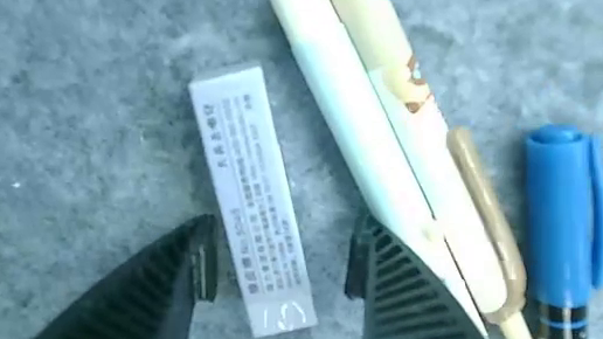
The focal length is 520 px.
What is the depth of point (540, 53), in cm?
11.6
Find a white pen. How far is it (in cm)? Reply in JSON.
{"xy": [346, 118], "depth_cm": 11.5}
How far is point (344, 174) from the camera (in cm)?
12.5
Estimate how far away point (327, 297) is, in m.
0.13
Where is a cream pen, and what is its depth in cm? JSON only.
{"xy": [358, 2], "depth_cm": 11.1}
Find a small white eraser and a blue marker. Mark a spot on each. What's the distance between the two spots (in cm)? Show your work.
Small white eraser: at (251, 201), depth ≈ 12.4 cm
Blue marker: at (565, 223), depth ≈ 11.6 cm
Gap in the image plane ≈ 6.9 cm
Depth gap = 12.4 − 11.6 = 0.8 cm
Straight-line distance = √(gap in the image plane² + depth gap²) = √(6.9² + 0.8²) = 6.9 cm
